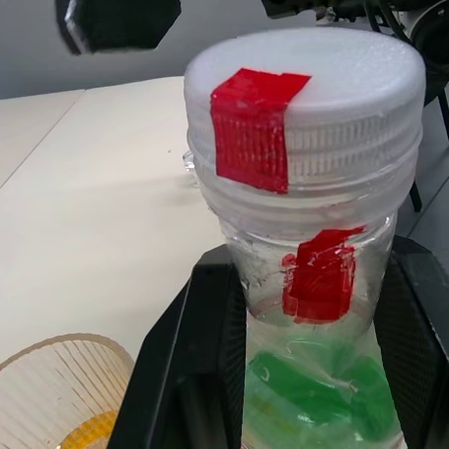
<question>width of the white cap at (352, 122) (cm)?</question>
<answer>About 3.6 centimeters</answer>
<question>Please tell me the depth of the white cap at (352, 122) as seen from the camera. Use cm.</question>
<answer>About 5.3 centimeters</answer>
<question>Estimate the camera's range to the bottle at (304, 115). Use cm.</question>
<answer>About 5.2 centimeters</answer>
